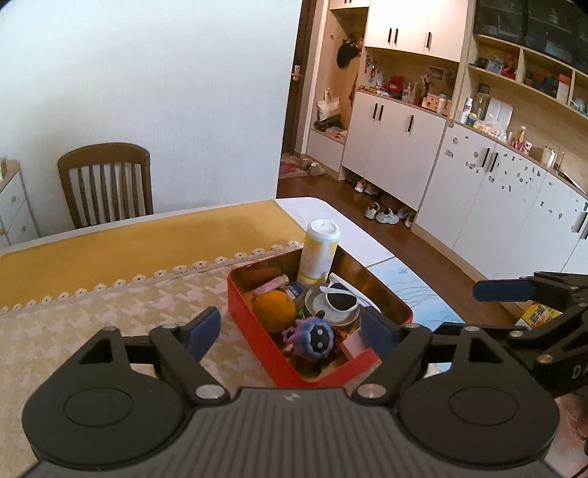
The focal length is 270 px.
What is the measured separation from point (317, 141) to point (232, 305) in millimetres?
2910

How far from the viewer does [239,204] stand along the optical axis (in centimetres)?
61.0

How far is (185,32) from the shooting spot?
31.05 inches

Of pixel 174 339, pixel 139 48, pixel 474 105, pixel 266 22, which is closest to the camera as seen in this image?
pixel 174 339

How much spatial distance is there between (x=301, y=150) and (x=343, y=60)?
120.2 cm

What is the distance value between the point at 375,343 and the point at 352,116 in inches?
104.45

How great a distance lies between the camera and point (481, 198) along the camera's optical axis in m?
1.545

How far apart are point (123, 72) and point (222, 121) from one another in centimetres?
51.3

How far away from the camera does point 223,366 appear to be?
0.980ft

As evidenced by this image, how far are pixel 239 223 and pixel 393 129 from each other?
79.13 inches

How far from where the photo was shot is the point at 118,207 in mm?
1002

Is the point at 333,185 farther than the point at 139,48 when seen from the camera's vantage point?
Yes

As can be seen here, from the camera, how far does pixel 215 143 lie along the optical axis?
3.826 feet

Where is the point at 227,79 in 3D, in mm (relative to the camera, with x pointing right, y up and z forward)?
(-276, 712, 1011)

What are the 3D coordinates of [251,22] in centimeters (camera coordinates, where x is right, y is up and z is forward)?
(-17.2, 95.9, 88.7)

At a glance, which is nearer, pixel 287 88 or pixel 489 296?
pixel 489 296

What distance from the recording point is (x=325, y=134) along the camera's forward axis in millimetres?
2824

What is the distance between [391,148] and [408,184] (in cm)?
33.9

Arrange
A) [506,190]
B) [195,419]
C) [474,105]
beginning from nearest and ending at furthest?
[195,419], [506,190], [474,105]

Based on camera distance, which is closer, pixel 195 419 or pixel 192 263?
pixel 195 419

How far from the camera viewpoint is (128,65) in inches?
29.63

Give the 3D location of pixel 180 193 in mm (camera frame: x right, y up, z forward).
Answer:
(-523, 242, 1217)

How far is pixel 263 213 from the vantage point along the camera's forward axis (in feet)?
1.943
